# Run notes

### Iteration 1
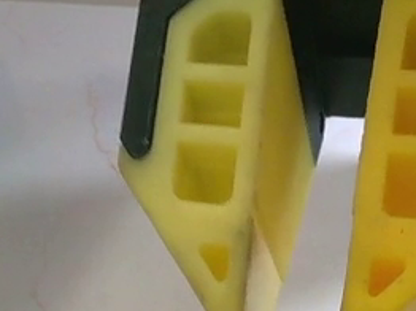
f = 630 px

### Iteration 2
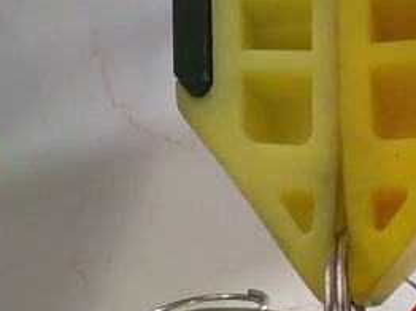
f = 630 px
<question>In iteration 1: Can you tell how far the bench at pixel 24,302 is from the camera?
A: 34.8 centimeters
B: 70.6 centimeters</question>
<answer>A: 34.8 centimeters</answer>
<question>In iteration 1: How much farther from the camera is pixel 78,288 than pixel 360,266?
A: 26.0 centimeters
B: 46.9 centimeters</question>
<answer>A: 26.0 centimeters</answer>
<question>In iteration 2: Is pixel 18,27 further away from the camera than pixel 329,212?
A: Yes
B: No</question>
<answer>A: Yes</answer>
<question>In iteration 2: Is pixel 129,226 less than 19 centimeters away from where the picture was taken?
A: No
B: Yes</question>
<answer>A: No</answer>
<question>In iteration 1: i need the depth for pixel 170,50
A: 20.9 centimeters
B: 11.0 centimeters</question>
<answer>B: 11.0 centimeters</answer>
